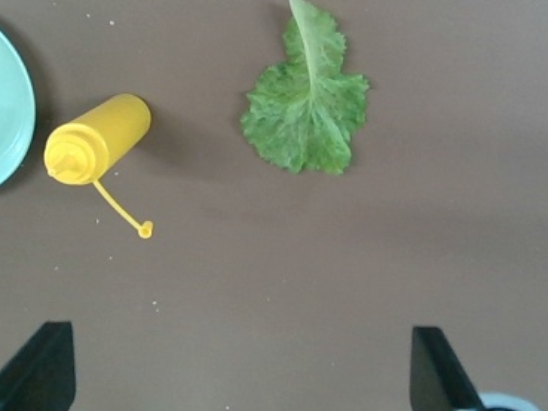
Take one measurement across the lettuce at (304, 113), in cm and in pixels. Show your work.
Physical size ≈ 14.3 cm
Endpoints: (280, 168), (341, 31)
Apparent size = √((341 − 280)² + (168 − 31)²) = 150 px
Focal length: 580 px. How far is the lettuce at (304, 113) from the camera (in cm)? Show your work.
Depth = focal length × physical size ÷ apparent size = 580 × 14.3 ÷ 150 = 55.3 cm
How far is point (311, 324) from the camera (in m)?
0.62
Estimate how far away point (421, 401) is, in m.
0.14
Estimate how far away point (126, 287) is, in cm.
60.8
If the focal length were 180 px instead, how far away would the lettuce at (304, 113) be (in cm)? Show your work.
Depth = focal length × physical size ÷ apparent size = 180 × 14.3 ÷ 150 = 17.2 cm
